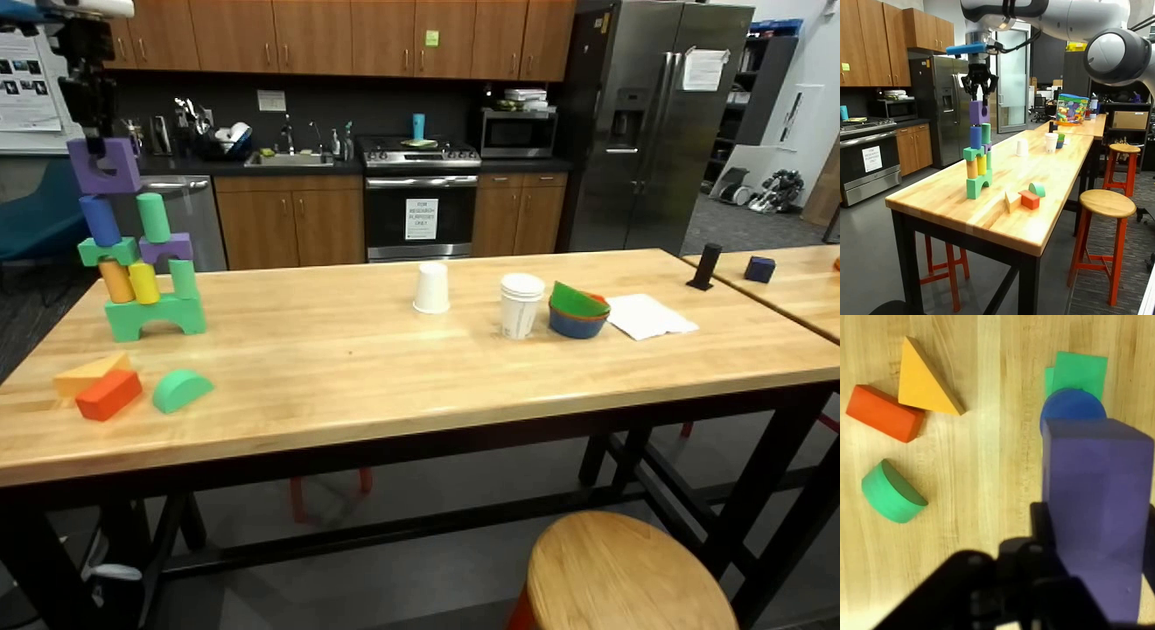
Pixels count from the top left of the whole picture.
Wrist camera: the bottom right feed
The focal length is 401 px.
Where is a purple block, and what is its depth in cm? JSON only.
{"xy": [1102, 477], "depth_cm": 15.5}
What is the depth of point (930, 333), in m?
0.468
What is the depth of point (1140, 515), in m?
0.157
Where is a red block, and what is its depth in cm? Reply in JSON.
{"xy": [885, 413], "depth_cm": 45.3}
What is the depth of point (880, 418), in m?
0.454
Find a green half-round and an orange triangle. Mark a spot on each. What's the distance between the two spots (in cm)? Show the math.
Green half-round: at (891, 493), depth: about 47.7 cm
Orange triangle: at (921, 383), depth: about 44.6 cm
Offset across the image: about 13.0 cm
Depth offset = 47.7 - 44.6 = 3.1 cm
Total distance = sqrt(offset across the image^2 + depth offset^2) = sqrt(13.0^2 + 3.1^2) = 13.4 cm
